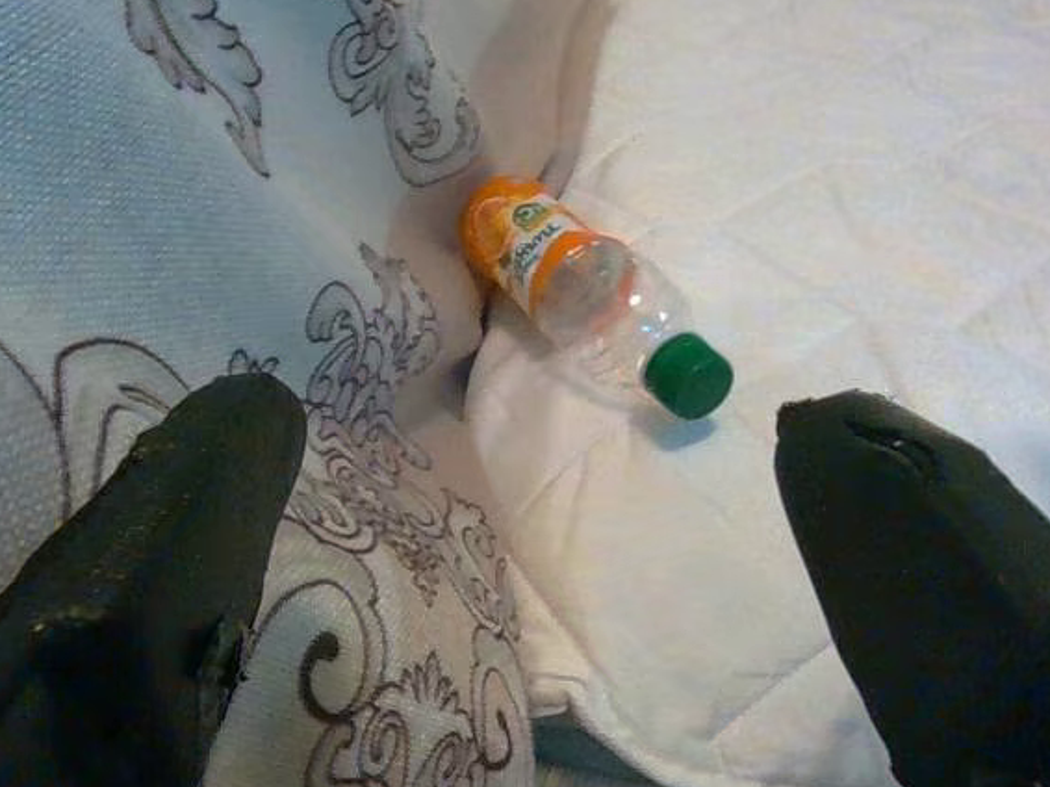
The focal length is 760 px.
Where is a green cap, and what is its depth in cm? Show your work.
Location: (687, 375)
Endpoints: (658, 347), (717, 406)
Size in the image = sqrt((717 - 658)**2 + (406 - 347)**2) = 83 px
Physical size ~ 3.2 cm
Distance = focal length * physical size / size in the image = 760 * 3.2 / 83 = 29.3 cm
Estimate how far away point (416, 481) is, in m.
0.263
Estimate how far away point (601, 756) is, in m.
0.264
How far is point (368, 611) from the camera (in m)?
0.179
